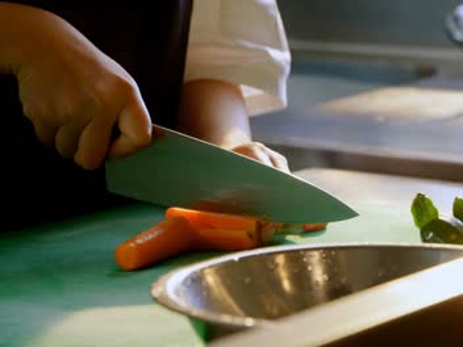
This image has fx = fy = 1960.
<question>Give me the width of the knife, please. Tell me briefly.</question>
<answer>Probably around 0.2 feet.</answer>
